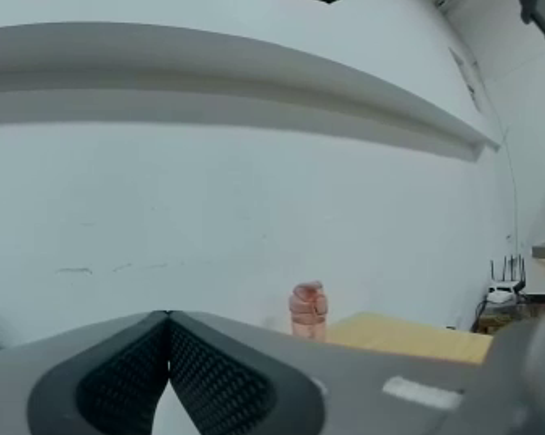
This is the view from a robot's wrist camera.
Calculate the distance from the spot at pixel (299,202) to the plain white wall at (143,191). A rough figure will do. -> Approx. 44 cm.
Calculate the distance from the spot at pixel (180,118) to the spot at pixel (38,211). A rough figure will do. -> Approx. 41 cm.
Calculate the distance from the spot at pixel (94,248) to the spot at pixel (15,33). A rough figure will do. -> Approx. 51 cm.
Calculate the distance from the spot at pixel (319,104) to the spot at pixel (28,274). A rough figure will do. -> Approx. 99 cm.
